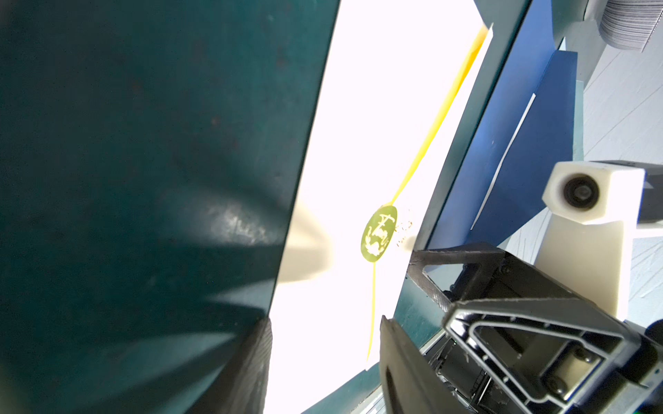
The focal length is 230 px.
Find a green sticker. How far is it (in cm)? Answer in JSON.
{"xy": [378, 232], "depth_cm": 13.1}
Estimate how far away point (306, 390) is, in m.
0.143
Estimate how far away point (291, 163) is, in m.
0.076
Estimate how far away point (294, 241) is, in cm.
9.0
